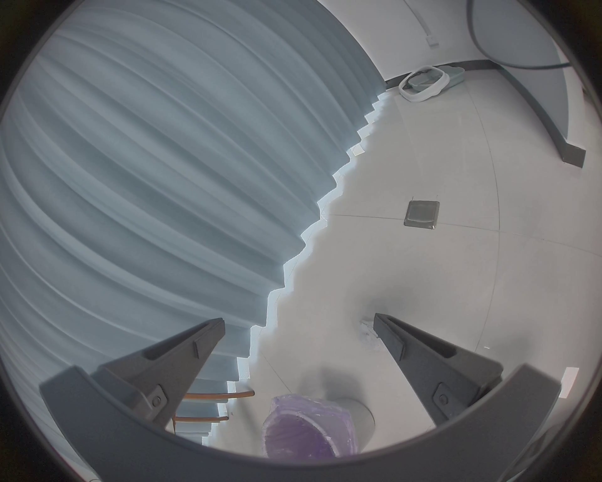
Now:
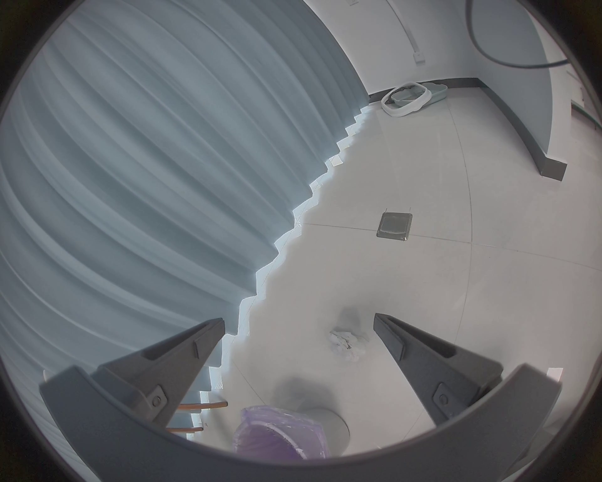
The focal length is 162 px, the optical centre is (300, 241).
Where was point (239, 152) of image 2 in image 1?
[261, 147]
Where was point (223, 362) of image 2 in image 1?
[251, 353]
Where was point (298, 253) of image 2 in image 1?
[324, 244]
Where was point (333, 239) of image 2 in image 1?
[359, 230]
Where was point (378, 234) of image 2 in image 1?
[405, 223]
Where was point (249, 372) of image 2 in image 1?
[277, 362]
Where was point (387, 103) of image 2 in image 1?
[404, 88]
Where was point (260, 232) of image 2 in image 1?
[286, 224]
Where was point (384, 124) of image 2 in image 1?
[403, 110]
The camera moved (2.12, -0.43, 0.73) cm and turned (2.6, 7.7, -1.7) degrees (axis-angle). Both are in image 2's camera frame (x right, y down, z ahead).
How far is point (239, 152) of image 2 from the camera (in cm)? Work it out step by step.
Same point in image 1: (261, 147)
Lens distortion: too large to triangulate
Depth by eye: about 59.3 cm
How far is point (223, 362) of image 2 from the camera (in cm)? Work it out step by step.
Same point in image 1: (251, 353)
Lens distortion: too large to triangulate
Depth by eye: about 65.1 cm
